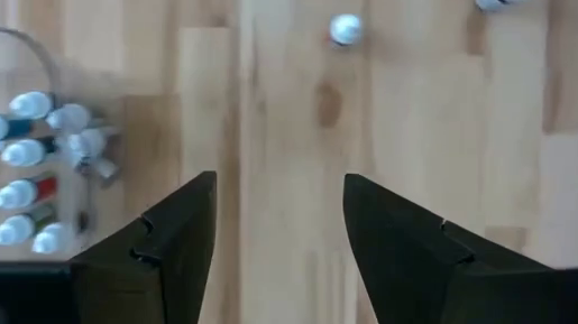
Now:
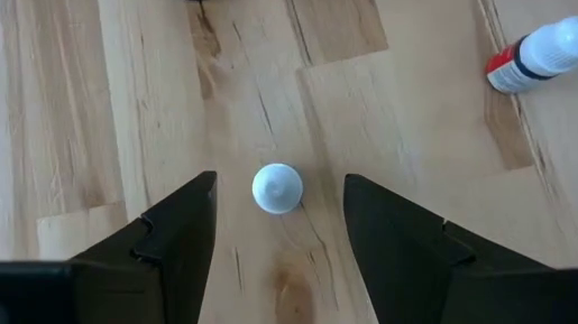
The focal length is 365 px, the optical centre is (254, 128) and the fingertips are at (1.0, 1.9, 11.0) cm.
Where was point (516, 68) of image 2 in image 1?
out of view
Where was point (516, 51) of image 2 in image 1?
out of view
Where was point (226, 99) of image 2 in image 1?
out of view
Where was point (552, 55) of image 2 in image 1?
out of view
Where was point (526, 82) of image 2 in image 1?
[496, 4]
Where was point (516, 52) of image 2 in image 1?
out of view
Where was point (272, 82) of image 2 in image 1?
out of view
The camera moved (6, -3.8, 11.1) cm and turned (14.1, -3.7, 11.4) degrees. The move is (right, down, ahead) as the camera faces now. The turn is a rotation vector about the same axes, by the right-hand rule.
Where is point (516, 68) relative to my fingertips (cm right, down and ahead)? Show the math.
Match in image 1: out of view, so can't triangulate
Depth by eye ≈ 13.7 cm
Right of the camera ≈ 10.0 cm
Down from the camera ≈ -2.3 cm
Offset = (right, down, depth) - fingertips = (10.0, -2.3, 13.7) - (1.0, 1.9, 11.0) = (9.0, -4.2, 2.7) cm
Would closing now pinch that exact spot? no
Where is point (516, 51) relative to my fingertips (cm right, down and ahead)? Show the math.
Match in image 1: out of view, so can't triangulate
Depth by eye ≈ 13.6 cm
Right of the camera = (x - centre x) * depth / focal length = (516 - 254) * 13.6 / 365 = 9.8 cm
Down from the camera = (y - centre y) * depth / focal length = (51 - 128) * 13.6 / 365 = -2.9 cm
Offset = (right, down, depth) - fingertips = (9.8, -2.9, 13.6) - (1.0, 1.9, 11.0) = (8.8, -4.8, 2.6) cm
Would closing now pinch that exact spot? no
